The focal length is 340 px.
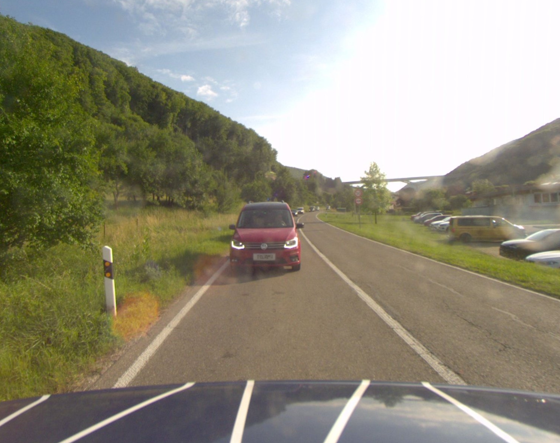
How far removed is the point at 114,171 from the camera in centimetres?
2782

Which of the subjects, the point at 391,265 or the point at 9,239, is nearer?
the point at 9,239

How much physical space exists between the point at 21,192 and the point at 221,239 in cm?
1068

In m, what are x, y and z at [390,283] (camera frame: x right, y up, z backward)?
(2.36, -1.35, -7.81)

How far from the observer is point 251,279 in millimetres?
8229

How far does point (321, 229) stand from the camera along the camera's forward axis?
86.8ft

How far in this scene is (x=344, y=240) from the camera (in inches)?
702

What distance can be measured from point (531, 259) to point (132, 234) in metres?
17.3

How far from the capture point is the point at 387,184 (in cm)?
4468

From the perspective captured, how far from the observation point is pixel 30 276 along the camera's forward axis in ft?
27.8

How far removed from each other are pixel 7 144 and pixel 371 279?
838 cm

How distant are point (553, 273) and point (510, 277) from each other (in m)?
3.86

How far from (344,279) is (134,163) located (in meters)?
27.4

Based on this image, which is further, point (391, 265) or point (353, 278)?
point (391, 265)

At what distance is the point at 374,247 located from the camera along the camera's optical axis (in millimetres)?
14675

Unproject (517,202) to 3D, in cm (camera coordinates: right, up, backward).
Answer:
(3917, 322, -6082)

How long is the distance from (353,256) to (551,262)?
23.0 feet

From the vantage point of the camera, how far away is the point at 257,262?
797cm

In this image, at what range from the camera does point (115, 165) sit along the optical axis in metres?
25.9

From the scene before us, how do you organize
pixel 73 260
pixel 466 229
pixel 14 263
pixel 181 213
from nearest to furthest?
1. pixel 14 263
2. pixel 73 260
3. pixel 466 229
4. pixel 181 213

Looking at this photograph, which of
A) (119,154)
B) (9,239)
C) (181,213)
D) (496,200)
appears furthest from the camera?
(496,200)

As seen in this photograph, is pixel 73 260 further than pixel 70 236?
Yes

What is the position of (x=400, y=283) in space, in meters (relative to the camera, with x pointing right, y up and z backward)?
(2.47, -1.30, -7.47)
